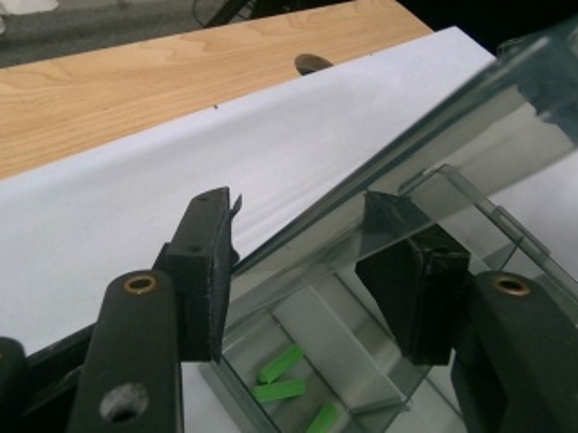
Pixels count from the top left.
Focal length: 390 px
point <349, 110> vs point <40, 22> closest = point <349, 110>
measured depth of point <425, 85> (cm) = 39
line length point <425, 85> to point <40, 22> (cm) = 129
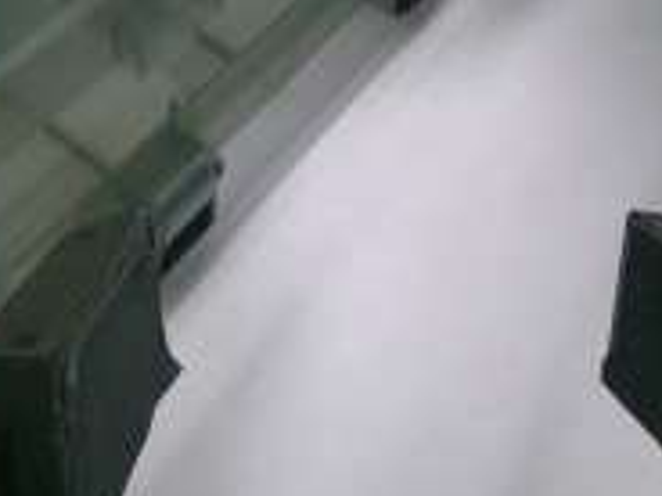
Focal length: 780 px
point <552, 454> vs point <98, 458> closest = point <98, 458>
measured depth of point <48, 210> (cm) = 17
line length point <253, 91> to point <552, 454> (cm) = 11
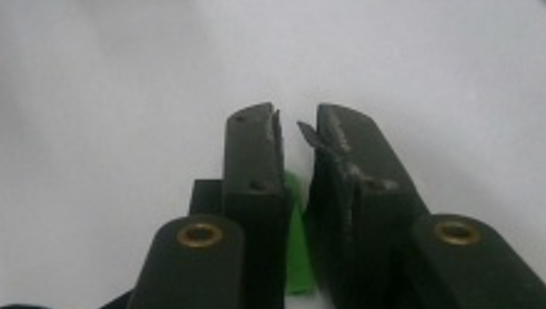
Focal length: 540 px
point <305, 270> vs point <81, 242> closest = point <305, 270>
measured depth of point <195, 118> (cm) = 12
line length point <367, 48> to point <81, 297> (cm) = 8
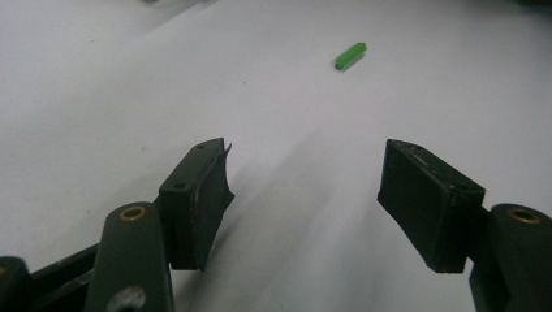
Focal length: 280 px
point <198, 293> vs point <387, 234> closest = point <198, 293>
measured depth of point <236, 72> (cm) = 15
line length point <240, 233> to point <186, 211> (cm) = 6
